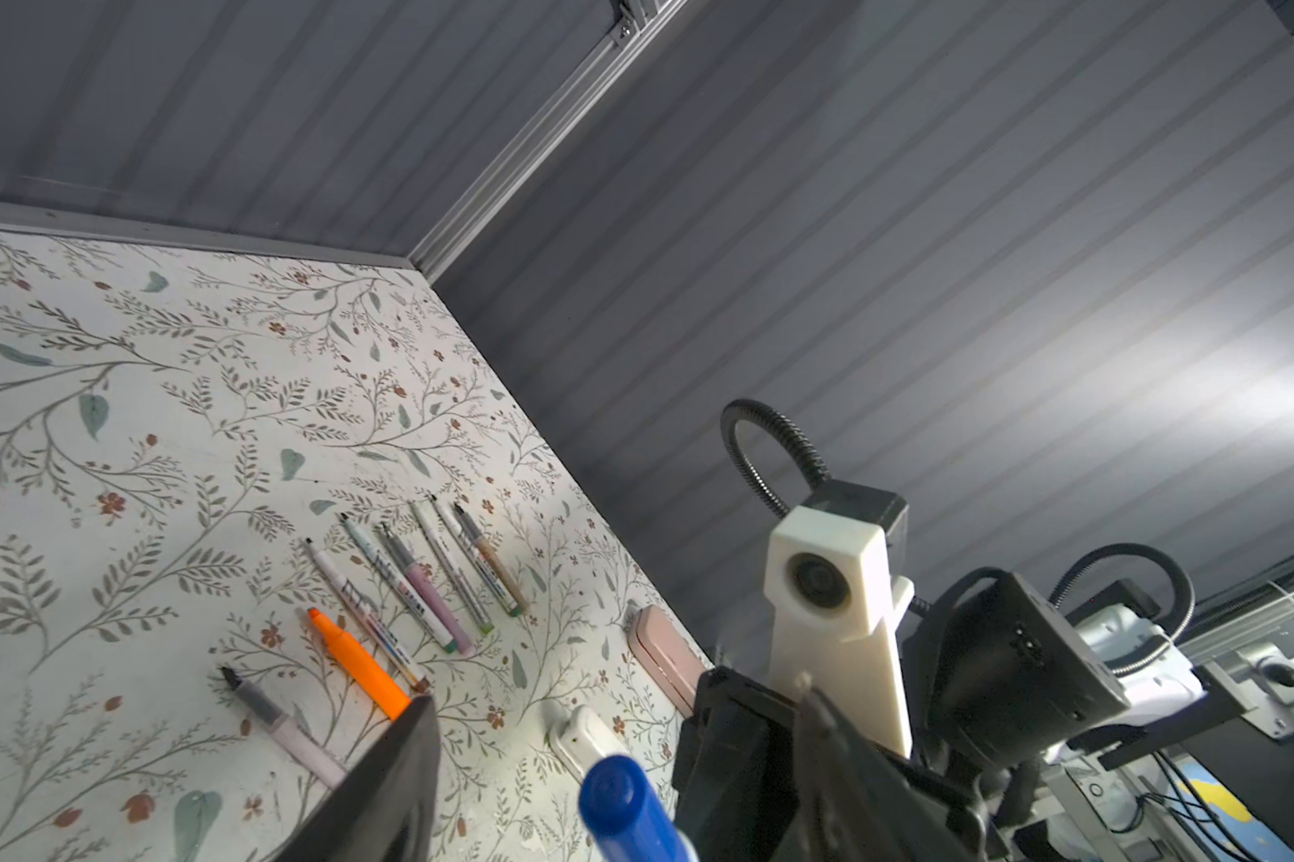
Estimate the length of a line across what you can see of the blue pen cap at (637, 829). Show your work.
True size ≈ 1.4 cm
Endpoints: (600, 850), (665, 814)
Apparent size = sqrt((665 - 600)^2 + (850 - 814)^2) = 74 px
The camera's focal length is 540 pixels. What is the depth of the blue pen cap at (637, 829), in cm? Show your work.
Depth = focal length * true size / apparent size = 540 * 1.4 / 74 = 10.2 cm
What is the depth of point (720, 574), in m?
0.82
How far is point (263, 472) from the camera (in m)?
0.40
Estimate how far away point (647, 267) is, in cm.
76.9
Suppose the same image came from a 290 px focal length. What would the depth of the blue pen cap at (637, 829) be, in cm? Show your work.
Depth = focal length * true size / apparent size = 290 * 1.4 / 74 = 5.5 cm
